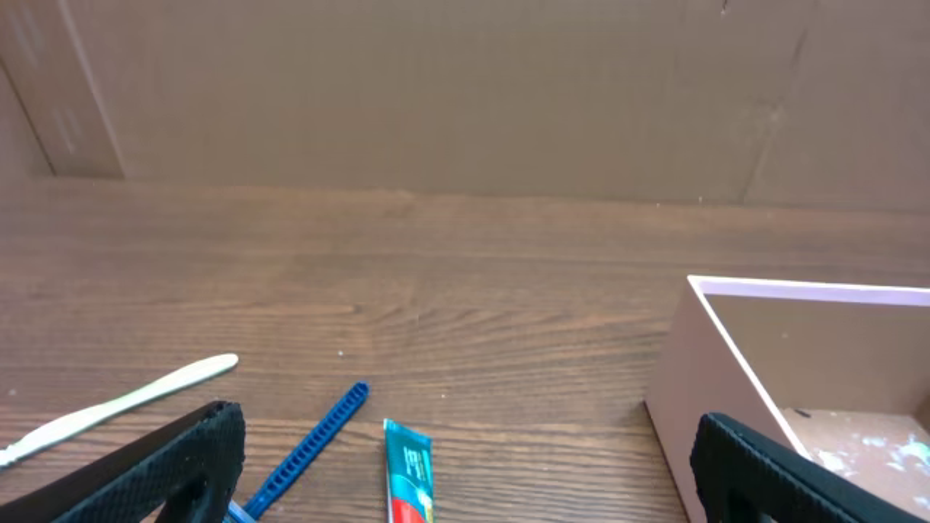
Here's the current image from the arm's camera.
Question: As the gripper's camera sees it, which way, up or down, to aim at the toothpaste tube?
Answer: down

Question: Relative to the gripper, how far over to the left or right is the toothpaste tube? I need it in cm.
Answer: left: 3.2 centimetres

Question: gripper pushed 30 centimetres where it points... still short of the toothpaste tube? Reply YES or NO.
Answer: NO

